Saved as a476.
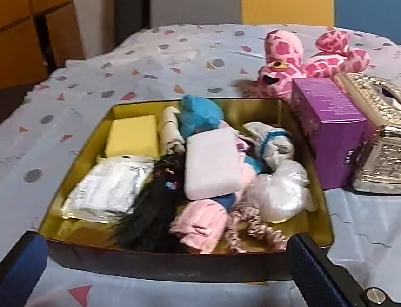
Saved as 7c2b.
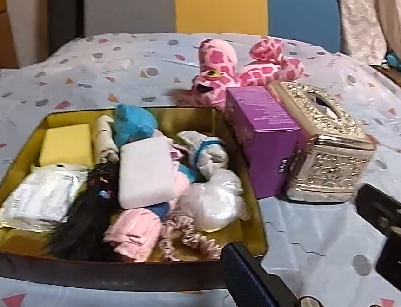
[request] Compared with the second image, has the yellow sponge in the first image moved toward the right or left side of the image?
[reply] right
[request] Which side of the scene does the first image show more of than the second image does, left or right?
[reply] left
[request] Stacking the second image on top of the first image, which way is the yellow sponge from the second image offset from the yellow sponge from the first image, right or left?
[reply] left
